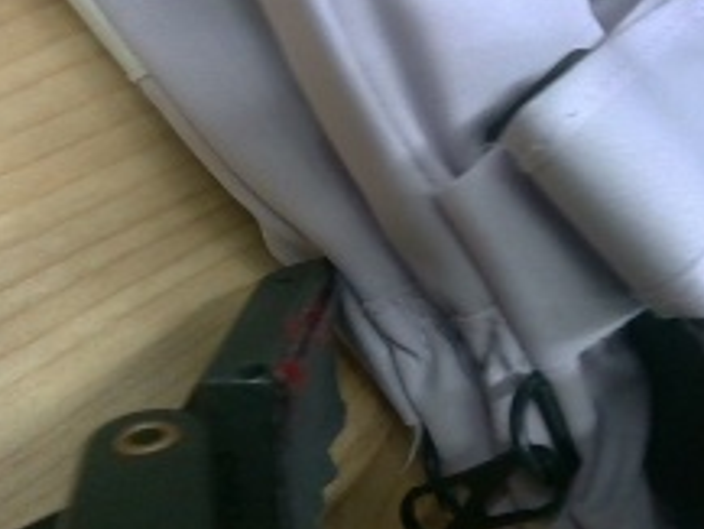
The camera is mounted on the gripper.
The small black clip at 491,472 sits 3.4 in from the camera.
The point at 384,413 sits 4.3 in from the camera.
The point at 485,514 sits 3.4 in from the camera.
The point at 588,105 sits 3.0 in from the camera.
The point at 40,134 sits 4.5 in from the camera.
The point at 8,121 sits 4.5 in from the camera.
